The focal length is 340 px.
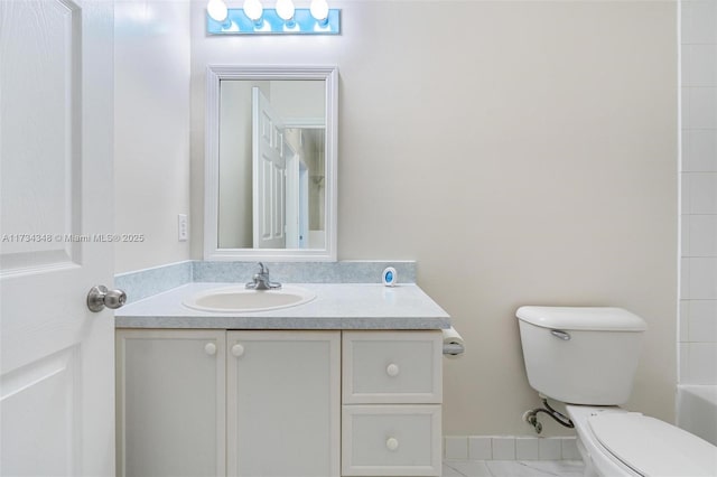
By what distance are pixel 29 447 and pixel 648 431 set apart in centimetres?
156

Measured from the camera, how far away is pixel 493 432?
1.49 m

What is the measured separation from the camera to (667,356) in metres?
1.48

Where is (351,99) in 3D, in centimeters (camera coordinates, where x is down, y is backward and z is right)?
(-61, -150, -3)

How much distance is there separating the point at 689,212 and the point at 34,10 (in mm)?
2161

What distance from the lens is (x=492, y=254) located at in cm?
149

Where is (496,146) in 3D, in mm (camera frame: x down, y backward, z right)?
(-398, -1482, 596)

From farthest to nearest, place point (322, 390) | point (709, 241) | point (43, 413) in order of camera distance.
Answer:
point (709, 241), point (322, 390), point (43, 413)

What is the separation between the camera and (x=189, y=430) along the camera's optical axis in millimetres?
949

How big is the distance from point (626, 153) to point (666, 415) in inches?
44.9

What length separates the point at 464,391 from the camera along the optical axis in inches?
58.9

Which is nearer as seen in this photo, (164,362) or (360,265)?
(164,362)

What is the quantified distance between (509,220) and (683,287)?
79cm

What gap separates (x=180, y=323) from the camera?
94 centimetres

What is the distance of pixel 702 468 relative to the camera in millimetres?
890

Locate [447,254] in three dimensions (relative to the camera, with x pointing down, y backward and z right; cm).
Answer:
(7, -150, 39)

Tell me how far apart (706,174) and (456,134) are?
106 cm

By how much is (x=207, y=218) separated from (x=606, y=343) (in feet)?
5.47

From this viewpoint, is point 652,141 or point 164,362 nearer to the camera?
point 164,362

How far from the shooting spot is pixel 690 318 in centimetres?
146

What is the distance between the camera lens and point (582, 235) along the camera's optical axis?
4.84 ft

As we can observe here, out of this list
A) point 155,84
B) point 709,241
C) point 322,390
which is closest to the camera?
point 322,390

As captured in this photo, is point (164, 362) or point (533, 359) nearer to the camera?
point (164, 362)
